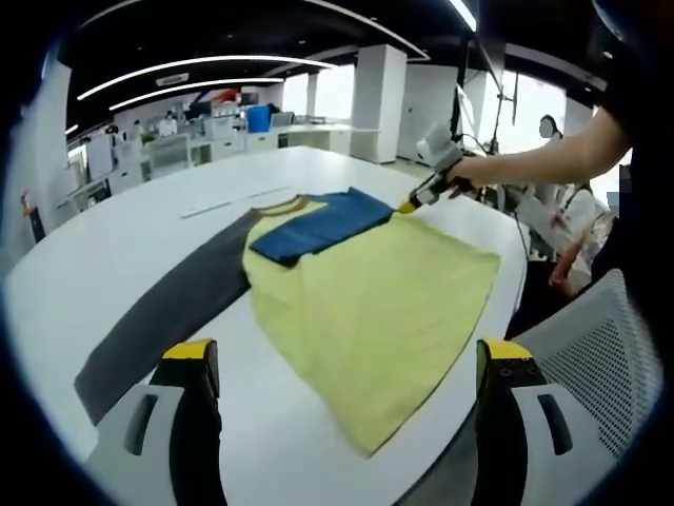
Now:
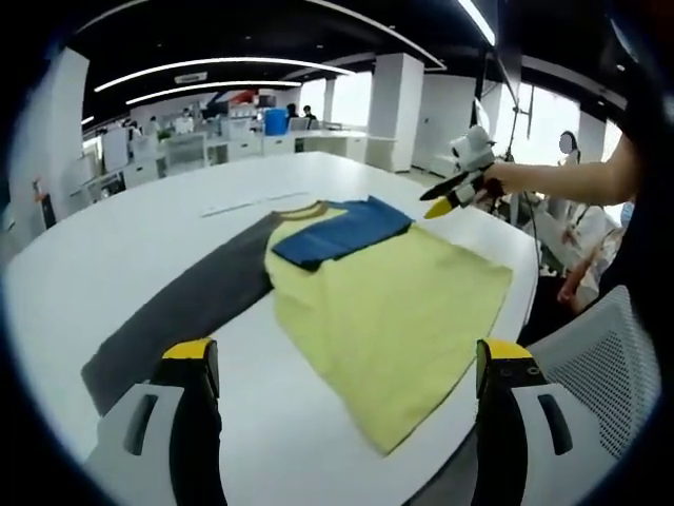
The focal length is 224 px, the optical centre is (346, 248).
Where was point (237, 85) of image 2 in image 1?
[219, 84]
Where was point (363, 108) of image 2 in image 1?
[347, 100]
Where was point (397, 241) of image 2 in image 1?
[378, 232]
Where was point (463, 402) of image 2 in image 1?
[451, 398]
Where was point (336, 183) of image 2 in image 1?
[317, 177]
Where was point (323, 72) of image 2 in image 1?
[306, 66]
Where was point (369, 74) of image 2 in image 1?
[351, 67]
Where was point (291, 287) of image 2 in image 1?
[268, 284]
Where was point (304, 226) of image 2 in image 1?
[283, 221]
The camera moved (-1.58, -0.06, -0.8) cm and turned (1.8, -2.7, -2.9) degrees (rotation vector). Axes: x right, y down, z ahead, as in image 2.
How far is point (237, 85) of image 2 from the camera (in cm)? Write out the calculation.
In image 1: (219, 84)
Lens distortion: too large to triangulate
Depth ~ 484.8 cm
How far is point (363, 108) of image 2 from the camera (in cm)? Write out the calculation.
In image 1: (347, 100)
Lens distortion: too large to triangulate
Depth ~ 480.5 cm
